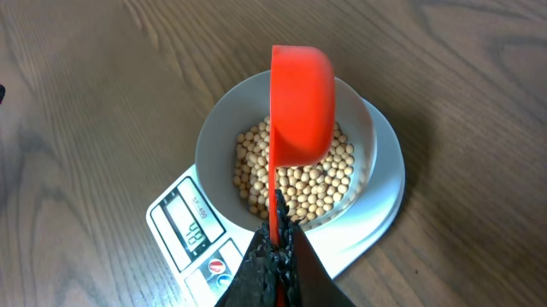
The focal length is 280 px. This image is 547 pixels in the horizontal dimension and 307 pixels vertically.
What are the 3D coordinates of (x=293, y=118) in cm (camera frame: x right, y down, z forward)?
(0.8, -1.2, 9.9)

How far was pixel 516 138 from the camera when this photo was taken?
0.222 meters

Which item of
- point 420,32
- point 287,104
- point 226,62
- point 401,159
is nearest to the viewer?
point 287,104

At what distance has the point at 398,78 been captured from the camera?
0.268 m

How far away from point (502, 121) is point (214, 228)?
10.20 inches

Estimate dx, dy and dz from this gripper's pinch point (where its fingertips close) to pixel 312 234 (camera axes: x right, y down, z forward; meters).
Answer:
(0.030, 0.024, 0.103)

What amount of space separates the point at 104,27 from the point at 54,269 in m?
0.345

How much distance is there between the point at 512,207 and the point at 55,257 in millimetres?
423

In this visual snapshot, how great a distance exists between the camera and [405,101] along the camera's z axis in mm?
258

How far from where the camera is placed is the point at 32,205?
0.327 metres

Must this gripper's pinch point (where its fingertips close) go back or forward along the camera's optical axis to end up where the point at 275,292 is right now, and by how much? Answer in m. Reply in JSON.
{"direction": "back", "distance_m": 0.033}

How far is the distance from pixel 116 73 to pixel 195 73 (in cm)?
12.4

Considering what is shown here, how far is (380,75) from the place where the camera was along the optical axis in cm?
27.4

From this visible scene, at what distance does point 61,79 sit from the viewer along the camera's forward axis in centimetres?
40.2

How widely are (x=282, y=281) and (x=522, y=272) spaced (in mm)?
217

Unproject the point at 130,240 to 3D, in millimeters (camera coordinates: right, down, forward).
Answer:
(-140, 89, 275)

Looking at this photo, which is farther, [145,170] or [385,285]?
[145,170]

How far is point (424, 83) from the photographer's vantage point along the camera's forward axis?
259 millimetres

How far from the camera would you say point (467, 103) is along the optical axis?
242mm

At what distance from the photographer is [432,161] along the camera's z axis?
0.232 metres

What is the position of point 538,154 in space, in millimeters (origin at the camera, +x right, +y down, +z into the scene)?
(209, 2, 214)

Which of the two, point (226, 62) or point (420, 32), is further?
point (226, 62)

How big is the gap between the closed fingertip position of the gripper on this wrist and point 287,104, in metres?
0.052

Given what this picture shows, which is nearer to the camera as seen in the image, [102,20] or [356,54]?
[356,54]

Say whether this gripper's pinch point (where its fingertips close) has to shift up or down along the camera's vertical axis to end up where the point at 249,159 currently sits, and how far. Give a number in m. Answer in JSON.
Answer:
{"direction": "up", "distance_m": 0.029}

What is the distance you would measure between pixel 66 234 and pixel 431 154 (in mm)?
375

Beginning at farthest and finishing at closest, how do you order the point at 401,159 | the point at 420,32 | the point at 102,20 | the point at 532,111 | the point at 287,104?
the point at 102,20
the point at 420,32
the point at 532,111
the point at 401,159
the point at 287,104
